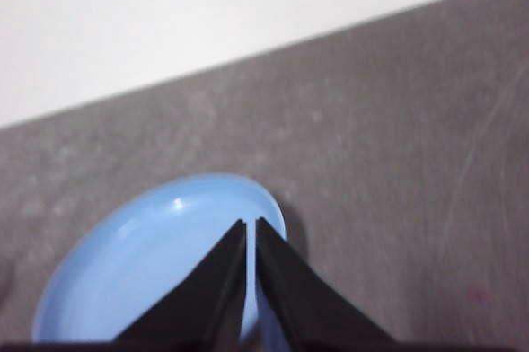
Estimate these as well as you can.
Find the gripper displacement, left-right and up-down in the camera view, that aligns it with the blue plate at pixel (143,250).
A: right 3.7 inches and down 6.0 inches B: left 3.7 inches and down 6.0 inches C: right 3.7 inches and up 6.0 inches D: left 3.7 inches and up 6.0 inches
B: left 3.7 inches and down 6.0 inches
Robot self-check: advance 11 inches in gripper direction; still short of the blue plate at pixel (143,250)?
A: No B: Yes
A: No
